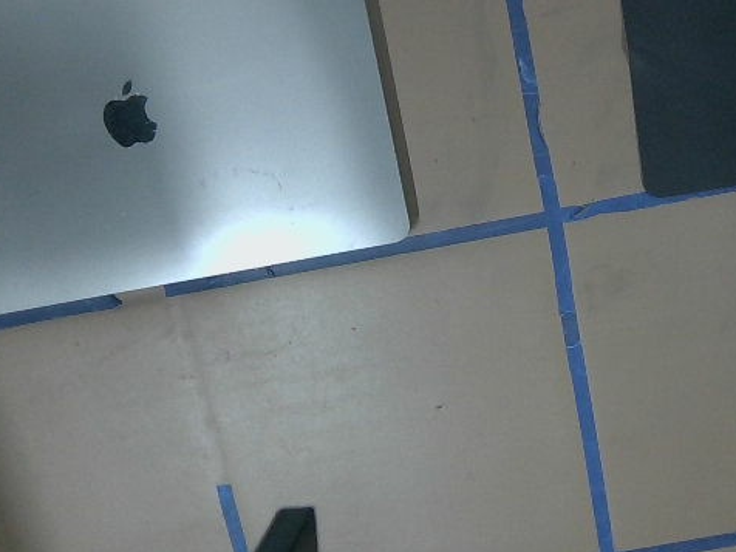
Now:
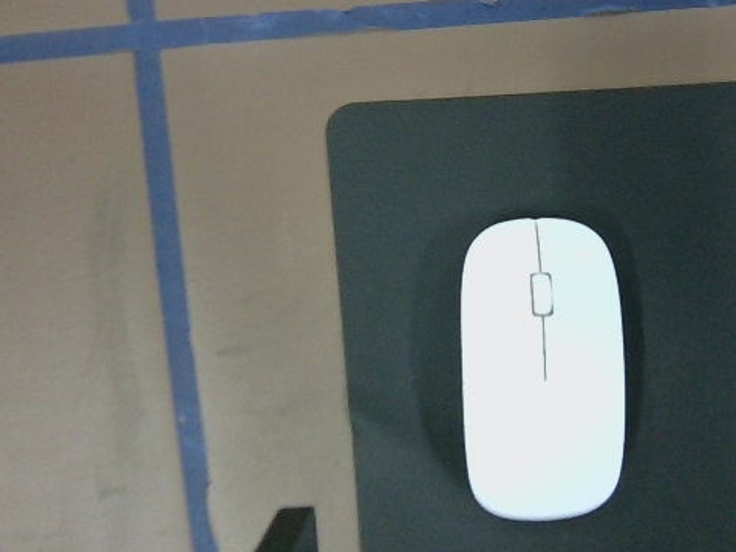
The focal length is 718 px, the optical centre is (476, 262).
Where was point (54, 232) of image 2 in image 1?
out of view
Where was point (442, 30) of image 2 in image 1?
out of view
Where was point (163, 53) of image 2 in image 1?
out of view
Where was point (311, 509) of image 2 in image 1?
on the gripper
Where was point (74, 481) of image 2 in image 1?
[456, 108]
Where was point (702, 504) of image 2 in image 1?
out of view
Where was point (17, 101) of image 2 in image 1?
out of view
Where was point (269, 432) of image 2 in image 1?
[576, 65]
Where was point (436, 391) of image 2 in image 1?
[681, 28]
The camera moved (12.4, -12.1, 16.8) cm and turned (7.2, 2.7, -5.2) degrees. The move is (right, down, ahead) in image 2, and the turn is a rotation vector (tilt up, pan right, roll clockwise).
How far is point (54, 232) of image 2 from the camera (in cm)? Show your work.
Same point in image 1: out of view, so can't triangulate
Depth ≈ 26.1 cm
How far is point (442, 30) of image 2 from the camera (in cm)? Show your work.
Same point in image 1: out of view, so can't triangulate
Depth ≈ 26.1 cm
